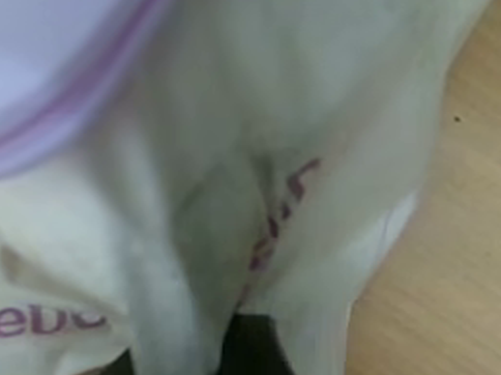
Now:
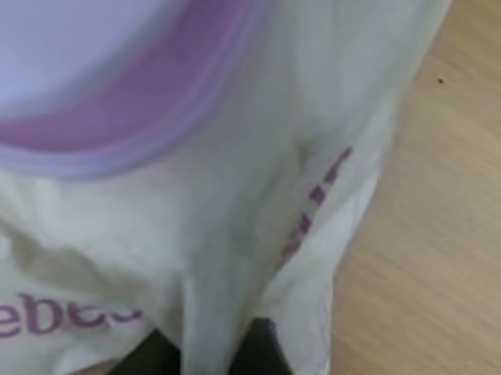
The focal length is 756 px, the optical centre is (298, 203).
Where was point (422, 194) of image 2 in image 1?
[439, 230]
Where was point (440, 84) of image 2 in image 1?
[456, 122]
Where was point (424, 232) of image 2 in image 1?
[441, 268]
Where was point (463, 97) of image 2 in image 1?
[479, 135]
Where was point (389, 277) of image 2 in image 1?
[407, 311]
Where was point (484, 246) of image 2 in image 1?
[500, 281]
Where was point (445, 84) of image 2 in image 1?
[462, 122]
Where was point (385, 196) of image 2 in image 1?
[404, 231]
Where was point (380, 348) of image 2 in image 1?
out of view
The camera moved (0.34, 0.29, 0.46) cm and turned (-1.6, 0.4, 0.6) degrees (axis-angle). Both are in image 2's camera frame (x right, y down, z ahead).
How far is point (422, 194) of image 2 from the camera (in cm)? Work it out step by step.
In image 1: (439, 230)
Lens distortion: small
Corrected for the turn = (439, 230) rotated by (1.6, -0.4, -0.6) degrees = (434, 207)
Disparity in y = 207 − 194 = 13 px
Pixels from centre = 207 − 203 = 4 px
Depth = (focal length × move down − pixels from centre × move ahead) ÷ disparity = (756 × 0.29 − 4 × 0.46) ÷ 13 = (219.24 − 1.84) ÷ 13 = 217.4 ÷ 13 = 16.7 cm
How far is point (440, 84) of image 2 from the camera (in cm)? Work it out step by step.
In image 1: (456, 122)
Lens distortion: small
Corrected for the turn = (456, 122) rotated by (1.6, -0.4, -0.6) degrees = (450, 99)
Disparity in y = 99 − 84 = 15 px
Pixels from centre = 99 − 203 = -104 px
Depth = (focal length × move down − pixels from centre × move ahead) ÷ disparity = (756 × 0.29 − (-104) × 0.46) ÷ 15 = (219.24 − (-47.84)) ÷ 15 = 267.08 ÷ 15 = 17.8 cm
